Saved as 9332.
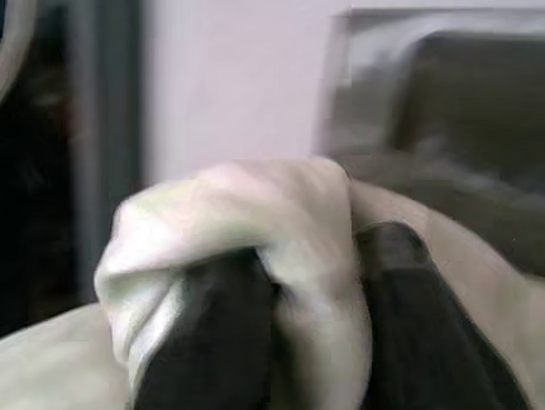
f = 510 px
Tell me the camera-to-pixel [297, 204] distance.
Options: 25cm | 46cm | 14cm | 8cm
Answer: 8cm
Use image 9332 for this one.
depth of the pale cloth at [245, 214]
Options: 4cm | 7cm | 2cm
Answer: 7cm
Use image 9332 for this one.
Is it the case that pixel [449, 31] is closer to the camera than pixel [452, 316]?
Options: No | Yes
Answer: No
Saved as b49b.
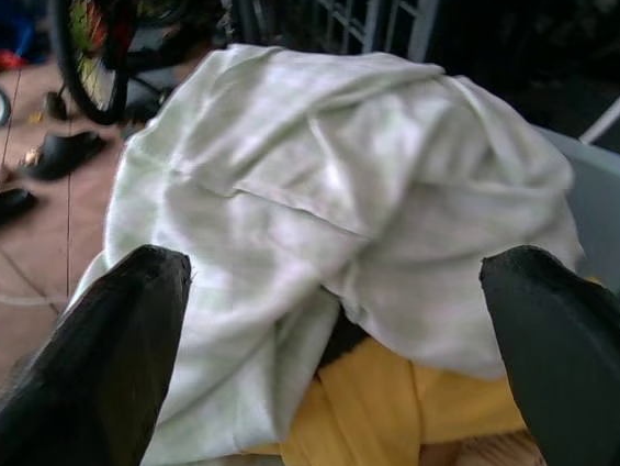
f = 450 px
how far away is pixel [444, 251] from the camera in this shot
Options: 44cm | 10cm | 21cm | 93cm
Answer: 21cm
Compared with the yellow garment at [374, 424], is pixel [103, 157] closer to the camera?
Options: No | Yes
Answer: No
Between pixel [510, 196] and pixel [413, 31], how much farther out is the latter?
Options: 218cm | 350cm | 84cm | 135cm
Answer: 84cm
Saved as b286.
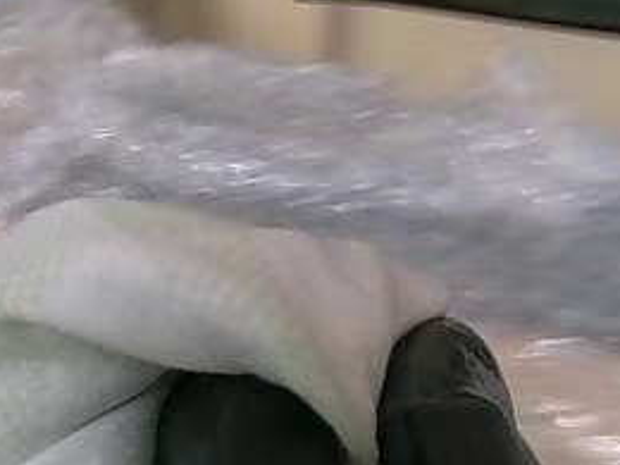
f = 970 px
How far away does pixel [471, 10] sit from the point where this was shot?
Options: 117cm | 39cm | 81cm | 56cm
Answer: 56cm
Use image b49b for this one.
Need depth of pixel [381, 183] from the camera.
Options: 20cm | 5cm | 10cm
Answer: 20cm
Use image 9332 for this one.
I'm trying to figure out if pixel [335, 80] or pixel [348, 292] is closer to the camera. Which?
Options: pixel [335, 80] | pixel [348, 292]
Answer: pixel [348, 292]
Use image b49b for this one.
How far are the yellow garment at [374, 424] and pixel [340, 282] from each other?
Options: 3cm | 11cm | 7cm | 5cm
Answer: 7cm
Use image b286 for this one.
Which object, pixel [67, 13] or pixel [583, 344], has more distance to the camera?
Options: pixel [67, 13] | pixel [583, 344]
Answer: pixel [67, 13]
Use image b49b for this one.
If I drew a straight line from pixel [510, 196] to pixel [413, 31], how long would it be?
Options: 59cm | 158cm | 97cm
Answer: 97cm
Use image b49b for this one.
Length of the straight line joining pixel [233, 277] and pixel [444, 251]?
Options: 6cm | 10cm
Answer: 10cm
